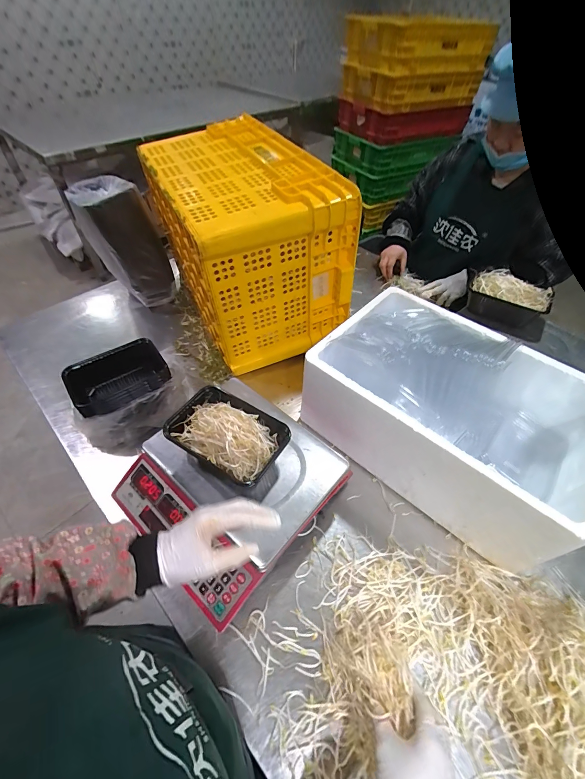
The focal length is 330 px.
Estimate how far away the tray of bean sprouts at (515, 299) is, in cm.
81.0
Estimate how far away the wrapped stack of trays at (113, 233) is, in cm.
89.1
